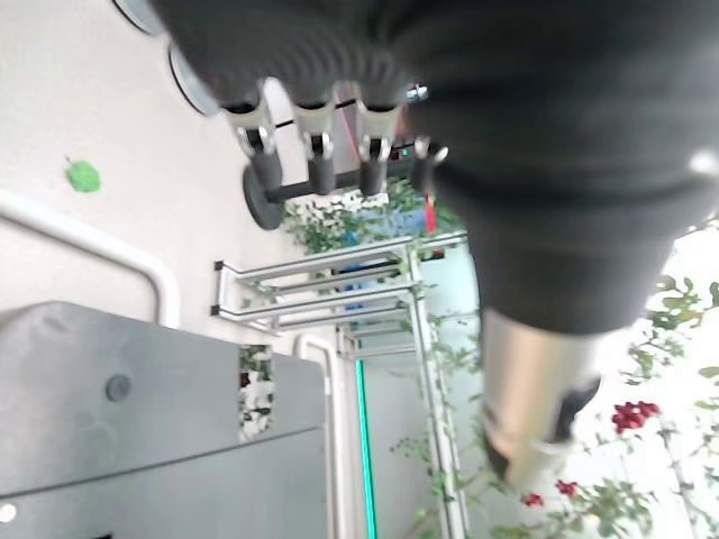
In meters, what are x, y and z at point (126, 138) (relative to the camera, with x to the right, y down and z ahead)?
(-0.590, -0.368, 0.861)

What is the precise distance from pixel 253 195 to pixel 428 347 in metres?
0.934

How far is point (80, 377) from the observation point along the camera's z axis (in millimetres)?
281

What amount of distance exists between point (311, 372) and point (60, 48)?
861mm

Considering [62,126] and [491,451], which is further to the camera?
[62,126]

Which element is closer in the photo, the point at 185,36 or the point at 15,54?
the point at 185,36

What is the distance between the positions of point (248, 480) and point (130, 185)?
2.456 feet

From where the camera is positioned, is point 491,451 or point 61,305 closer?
point 491,451

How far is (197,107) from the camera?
117.2cm

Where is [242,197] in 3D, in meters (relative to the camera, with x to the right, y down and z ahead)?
(-0.484, -0.354, 1.351)

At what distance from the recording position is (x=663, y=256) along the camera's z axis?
6.7cm

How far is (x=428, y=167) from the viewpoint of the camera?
0.132 meters

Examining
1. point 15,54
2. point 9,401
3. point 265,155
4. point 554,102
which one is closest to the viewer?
point 554,102

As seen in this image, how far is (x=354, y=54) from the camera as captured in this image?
3.17 inches

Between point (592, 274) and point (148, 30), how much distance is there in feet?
4.489

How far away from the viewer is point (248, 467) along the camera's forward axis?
0.478m

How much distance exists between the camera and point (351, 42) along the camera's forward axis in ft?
0.247

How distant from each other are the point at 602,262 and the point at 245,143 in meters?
0.129

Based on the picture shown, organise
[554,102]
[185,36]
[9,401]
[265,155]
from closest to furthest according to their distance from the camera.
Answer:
[554,102], [185,36], [265,155], [9,401]

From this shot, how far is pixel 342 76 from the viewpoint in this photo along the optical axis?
0.094m

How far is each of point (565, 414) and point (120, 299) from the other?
2.956 feet

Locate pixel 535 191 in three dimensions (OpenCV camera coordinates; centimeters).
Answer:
(3.0, -1.7, 6.3)

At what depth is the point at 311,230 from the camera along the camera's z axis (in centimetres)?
186.6
